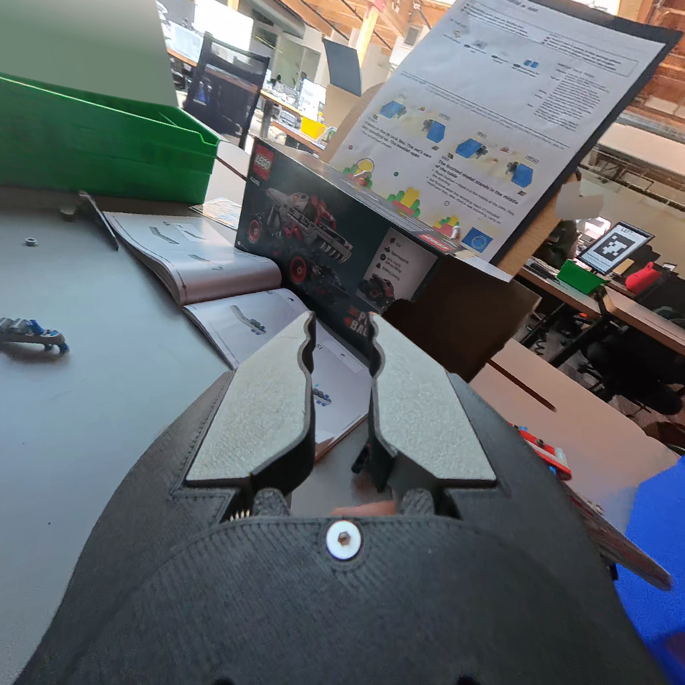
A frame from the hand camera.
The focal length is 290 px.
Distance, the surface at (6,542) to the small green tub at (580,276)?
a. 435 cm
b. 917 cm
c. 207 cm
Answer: c
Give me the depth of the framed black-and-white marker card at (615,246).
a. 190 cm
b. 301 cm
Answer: a
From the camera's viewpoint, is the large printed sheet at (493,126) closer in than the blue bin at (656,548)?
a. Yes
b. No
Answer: b
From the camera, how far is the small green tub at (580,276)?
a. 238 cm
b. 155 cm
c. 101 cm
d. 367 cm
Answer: b
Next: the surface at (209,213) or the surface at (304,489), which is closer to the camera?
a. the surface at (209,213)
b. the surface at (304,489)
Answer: b
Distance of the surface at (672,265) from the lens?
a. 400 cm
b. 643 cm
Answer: a
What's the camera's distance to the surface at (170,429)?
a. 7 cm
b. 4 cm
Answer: a
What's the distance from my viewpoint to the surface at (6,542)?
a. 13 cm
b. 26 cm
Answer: a
